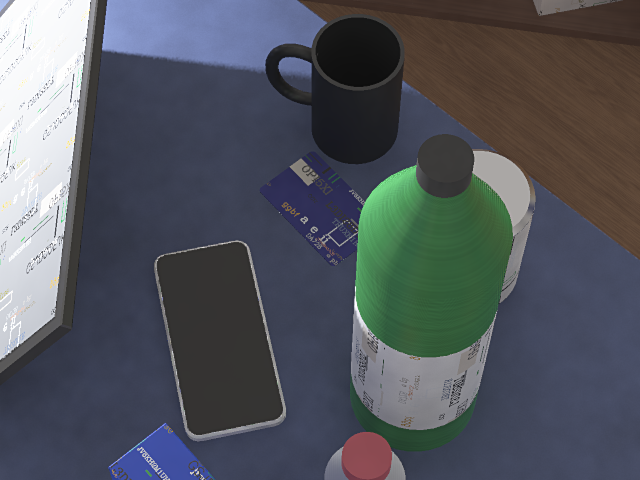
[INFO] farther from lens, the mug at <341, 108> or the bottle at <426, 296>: the mug
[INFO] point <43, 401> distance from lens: 110 cm
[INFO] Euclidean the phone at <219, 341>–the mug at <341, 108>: 19 cm
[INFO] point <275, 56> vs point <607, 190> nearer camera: point <275, 56>
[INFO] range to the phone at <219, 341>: 112 cm
